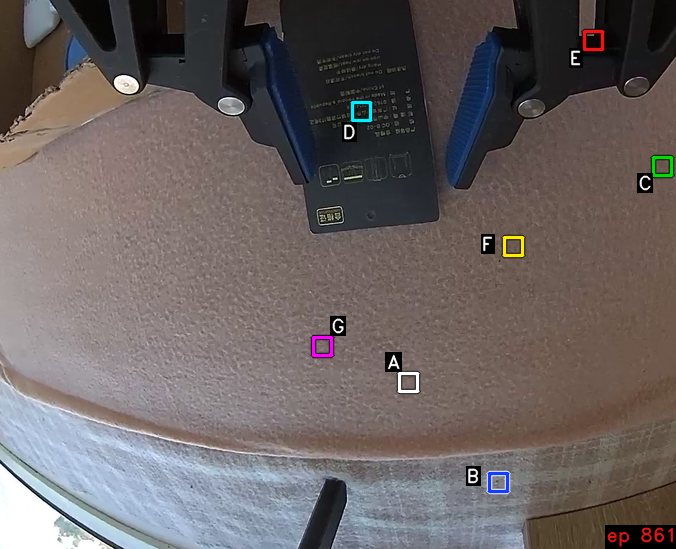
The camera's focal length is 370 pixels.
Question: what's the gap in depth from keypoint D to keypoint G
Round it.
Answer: That's about 3 centimeters.

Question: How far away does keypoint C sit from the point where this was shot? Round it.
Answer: Close to 10 centimeters.

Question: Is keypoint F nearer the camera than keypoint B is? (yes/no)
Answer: yes

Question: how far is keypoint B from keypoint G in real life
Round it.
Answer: Straight line: 12 centimeters.

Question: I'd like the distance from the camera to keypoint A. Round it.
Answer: Roughly 15 centimeters.

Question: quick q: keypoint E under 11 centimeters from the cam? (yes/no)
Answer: yes

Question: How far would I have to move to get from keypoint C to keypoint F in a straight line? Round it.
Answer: roughly 7 centimeters

